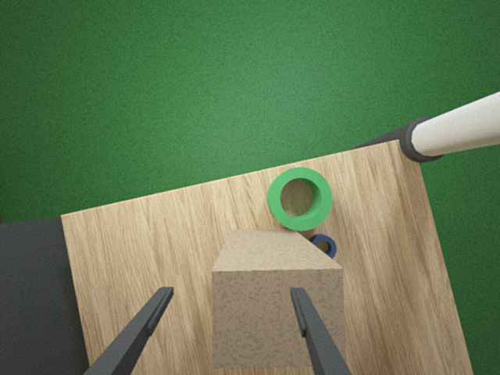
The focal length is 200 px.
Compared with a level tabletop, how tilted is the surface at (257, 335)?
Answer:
0 degrees
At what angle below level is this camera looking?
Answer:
88 degrees
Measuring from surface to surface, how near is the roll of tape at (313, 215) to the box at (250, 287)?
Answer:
5 millimeters
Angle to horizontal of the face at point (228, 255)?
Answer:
90 degrees
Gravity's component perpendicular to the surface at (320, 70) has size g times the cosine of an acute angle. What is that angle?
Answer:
0 degrees
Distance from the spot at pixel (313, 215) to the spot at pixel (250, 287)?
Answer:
210 millimeters
